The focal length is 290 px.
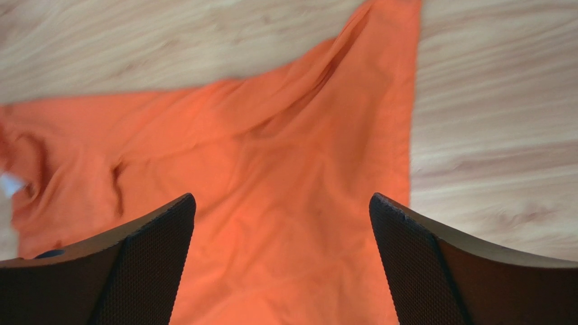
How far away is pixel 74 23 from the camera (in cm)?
35.9

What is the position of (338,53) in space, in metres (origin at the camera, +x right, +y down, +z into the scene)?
(0.052, -0.106, 0.285)

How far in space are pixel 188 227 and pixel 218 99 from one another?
8.35 inches

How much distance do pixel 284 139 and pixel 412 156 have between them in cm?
12.7

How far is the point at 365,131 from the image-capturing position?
0.937ft

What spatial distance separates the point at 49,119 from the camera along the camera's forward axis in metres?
0.38

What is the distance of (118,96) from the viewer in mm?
353

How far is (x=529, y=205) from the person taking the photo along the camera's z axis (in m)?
0.26

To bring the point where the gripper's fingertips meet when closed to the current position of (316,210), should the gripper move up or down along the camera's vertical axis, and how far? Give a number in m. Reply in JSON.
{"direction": "down", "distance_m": 0.034}

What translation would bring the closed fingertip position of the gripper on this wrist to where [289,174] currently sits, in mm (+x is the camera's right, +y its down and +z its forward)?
(5, -4, 160)

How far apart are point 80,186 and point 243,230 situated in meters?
0.23

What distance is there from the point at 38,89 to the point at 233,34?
11.21 inches

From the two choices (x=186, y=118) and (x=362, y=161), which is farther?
(x=186, y=118)

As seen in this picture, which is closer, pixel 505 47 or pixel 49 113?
pixel 505 47

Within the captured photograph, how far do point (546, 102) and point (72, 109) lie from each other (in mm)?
514

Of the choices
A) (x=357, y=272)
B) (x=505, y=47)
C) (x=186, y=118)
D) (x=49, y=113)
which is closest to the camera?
(x=505, y=47)

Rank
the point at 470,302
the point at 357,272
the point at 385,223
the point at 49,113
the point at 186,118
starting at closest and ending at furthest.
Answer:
the point at 470,302
the point at 385,223
the point at 357,272
the point at 186,118
the point at 49,113

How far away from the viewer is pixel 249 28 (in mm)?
305

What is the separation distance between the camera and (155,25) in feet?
1.09

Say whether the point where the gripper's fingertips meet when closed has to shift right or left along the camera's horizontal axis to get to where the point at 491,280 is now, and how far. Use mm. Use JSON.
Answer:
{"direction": "right", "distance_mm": 44}

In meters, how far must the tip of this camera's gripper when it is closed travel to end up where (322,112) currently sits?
0.16

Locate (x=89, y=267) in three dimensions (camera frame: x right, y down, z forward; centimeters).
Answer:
(-4.6, 2.5, 6.8)

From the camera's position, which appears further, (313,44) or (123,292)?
(313,44)

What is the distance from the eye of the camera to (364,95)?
28.3cm

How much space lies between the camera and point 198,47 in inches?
12.64

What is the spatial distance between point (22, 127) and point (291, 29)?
1.283 feet

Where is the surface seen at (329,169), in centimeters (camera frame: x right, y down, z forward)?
(4.5, 0.8, 29.8)
